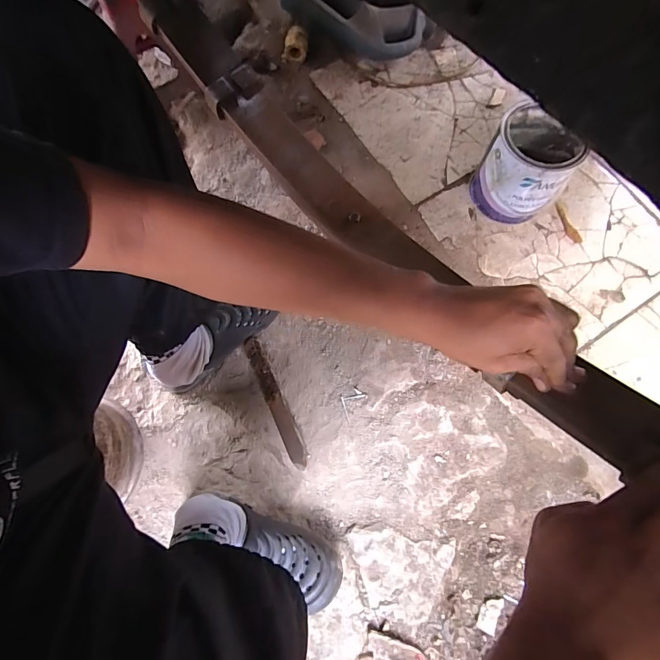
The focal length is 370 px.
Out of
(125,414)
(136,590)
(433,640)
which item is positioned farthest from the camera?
(125,414)

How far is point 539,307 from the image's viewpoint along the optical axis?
0.29 m

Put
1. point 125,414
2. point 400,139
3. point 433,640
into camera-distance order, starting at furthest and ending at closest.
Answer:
point 400,139 > point 125,414 > point 433,640

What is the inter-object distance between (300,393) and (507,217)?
1.727 feet

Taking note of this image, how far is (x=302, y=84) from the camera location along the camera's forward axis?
2.748 ft

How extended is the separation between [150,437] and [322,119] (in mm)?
727

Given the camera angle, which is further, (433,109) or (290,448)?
(433,109)

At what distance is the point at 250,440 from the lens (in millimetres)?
660

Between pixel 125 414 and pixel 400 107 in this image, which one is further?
pixel 400 107

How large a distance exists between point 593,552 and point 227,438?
1.776ft

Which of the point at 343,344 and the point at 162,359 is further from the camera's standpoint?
the point at 343,344

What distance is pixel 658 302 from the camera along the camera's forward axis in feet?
2.32

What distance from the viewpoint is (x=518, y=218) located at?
734 millimetres

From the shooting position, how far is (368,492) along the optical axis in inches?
24.17

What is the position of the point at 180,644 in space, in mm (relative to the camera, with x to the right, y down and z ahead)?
(-107, 225, 263)

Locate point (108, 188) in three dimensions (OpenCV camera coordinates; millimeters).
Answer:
(-153, -98, 260)

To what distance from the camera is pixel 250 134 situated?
1.658 feet

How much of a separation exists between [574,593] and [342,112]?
87.7 cm

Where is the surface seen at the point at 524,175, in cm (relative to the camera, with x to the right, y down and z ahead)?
(32.7, -26.0, 63.5)

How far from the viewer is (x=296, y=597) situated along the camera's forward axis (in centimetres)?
40.3

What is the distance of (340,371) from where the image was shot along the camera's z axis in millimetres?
669

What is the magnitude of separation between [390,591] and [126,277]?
23.03 inches

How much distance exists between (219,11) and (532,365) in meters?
1.08
